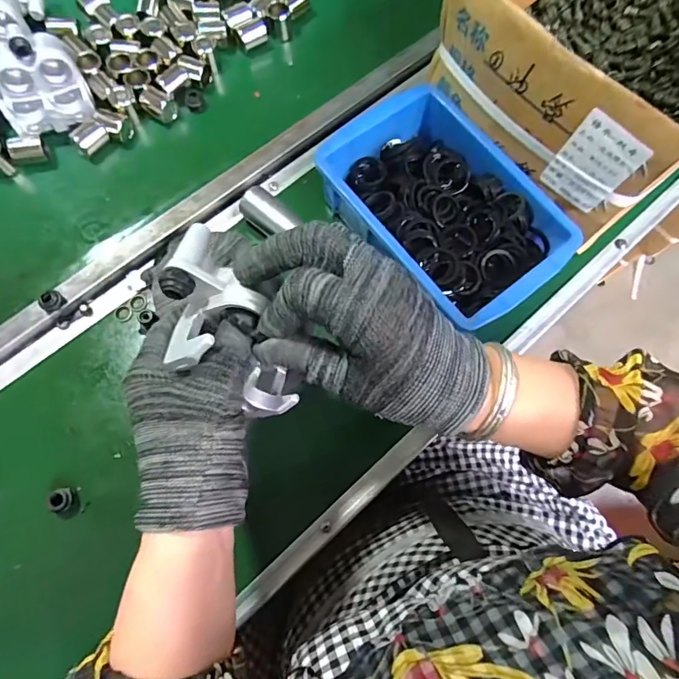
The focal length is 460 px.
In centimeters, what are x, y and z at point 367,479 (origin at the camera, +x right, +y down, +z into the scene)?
(2.2, 11.3, 37.2)

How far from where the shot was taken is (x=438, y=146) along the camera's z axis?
43.2 cm

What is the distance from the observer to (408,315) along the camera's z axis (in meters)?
0.220

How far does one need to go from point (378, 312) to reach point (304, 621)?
0.293m

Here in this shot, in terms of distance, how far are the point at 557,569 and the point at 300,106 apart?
45.5 centimetres

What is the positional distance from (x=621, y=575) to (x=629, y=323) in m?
1.157

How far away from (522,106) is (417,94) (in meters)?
0.100

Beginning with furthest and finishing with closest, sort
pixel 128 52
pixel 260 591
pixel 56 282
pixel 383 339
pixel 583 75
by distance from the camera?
pixel 128 52, pixel 56 282, pixel 260 591, pixel 583 75, pixel 383 339

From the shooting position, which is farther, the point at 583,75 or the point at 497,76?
the point at 497,76

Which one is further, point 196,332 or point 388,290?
point 196,332

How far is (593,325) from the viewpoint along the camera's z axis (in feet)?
3.853

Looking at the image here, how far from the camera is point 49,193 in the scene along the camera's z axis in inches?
16.88

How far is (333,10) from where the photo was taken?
0.506 m

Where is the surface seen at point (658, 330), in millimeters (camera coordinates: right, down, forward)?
(815, -23, 1177)

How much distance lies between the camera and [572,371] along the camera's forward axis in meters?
0.270

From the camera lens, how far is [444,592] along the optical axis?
237 millimetres

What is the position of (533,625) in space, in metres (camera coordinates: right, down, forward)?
(0.085, 0.125, 0.201)

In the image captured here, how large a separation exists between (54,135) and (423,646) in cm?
51.3

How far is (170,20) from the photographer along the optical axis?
46.8cm

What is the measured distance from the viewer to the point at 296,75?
19.12 inches

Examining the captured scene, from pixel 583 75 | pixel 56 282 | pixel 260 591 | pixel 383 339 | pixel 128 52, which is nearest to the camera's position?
pixel 383 339

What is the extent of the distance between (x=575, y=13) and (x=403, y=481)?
1.776 ft

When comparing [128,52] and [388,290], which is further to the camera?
[128,52]
